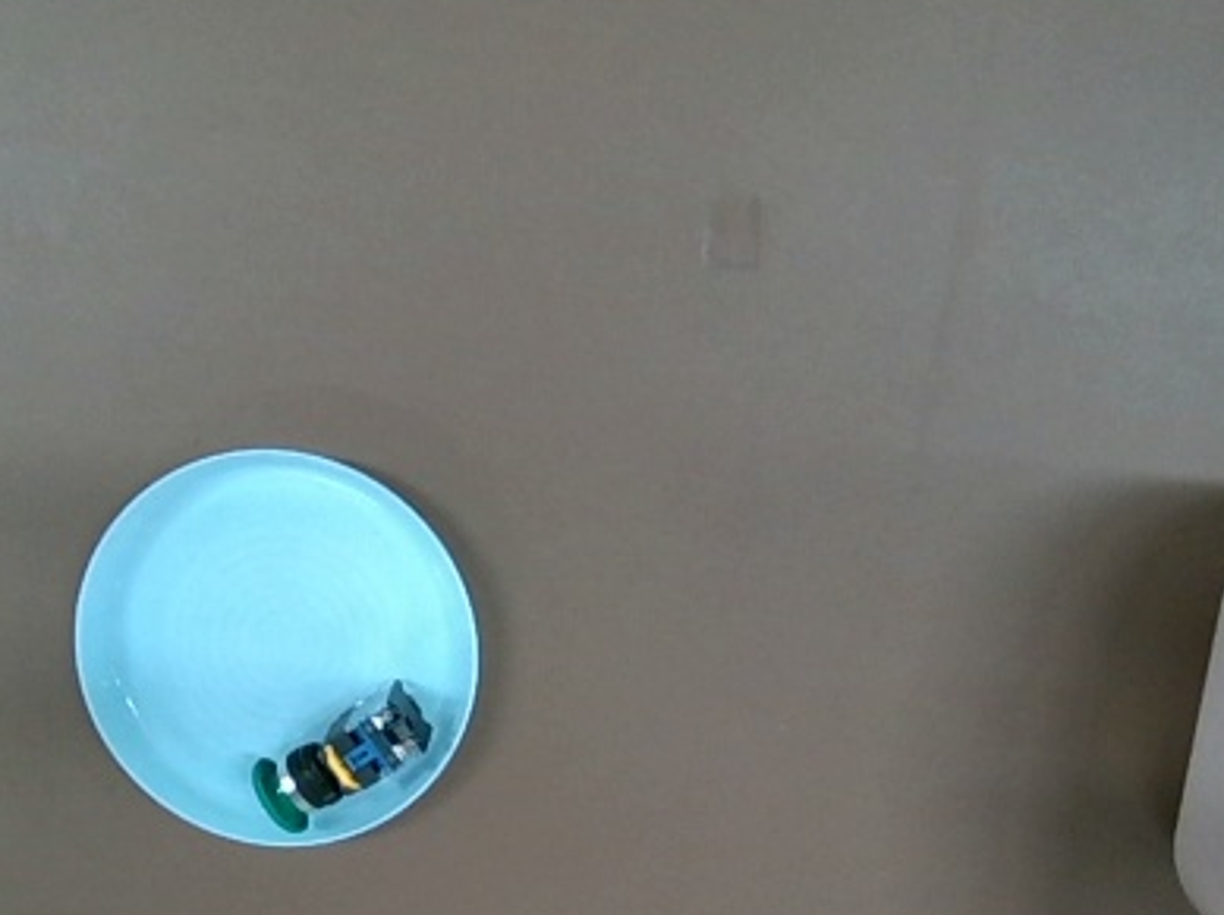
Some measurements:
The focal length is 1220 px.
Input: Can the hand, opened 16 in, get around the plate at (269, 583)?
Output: Yes.
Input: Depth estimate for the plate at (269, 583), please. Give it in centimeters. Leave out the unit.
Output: 55.8
